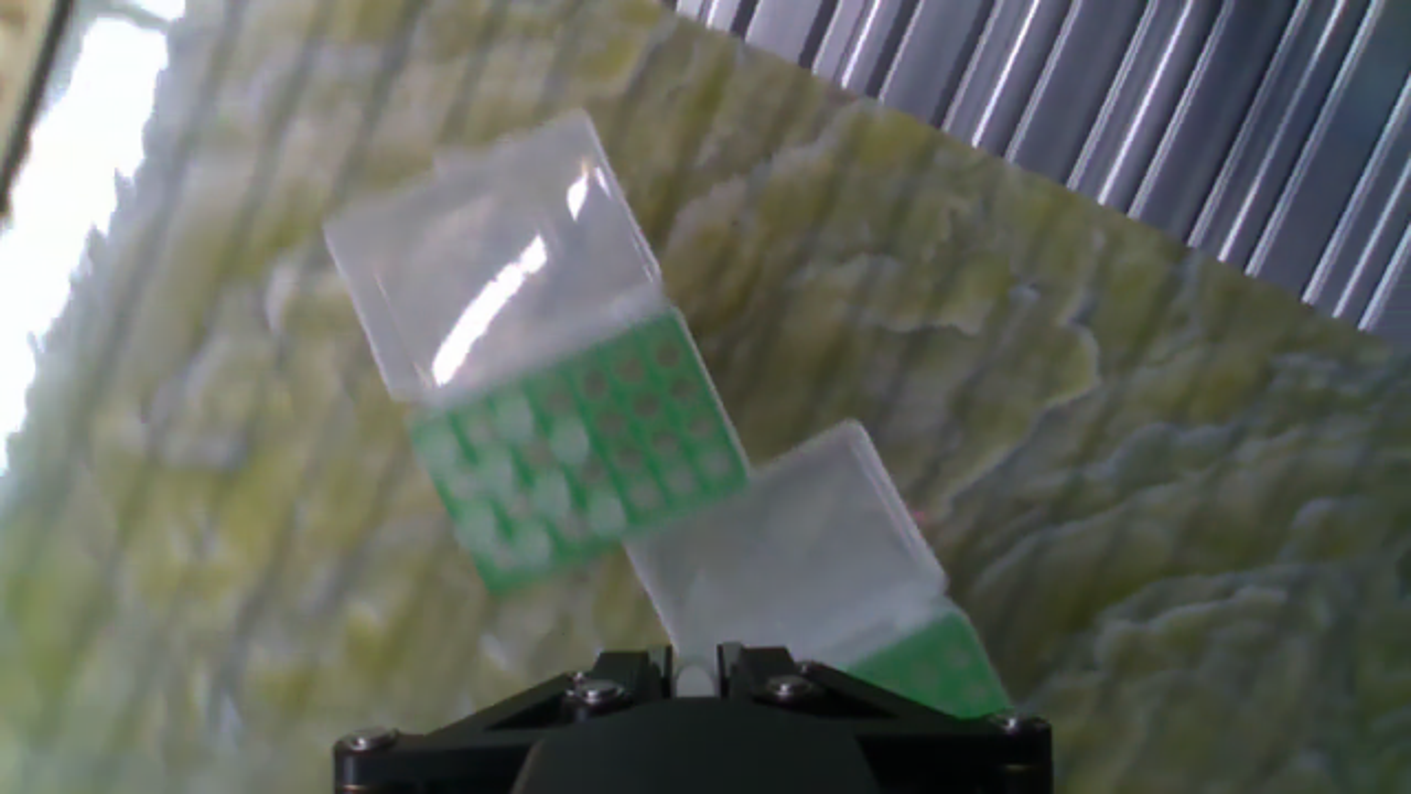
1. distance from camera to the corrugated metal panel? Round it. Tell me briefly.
Depth: 22 inches.
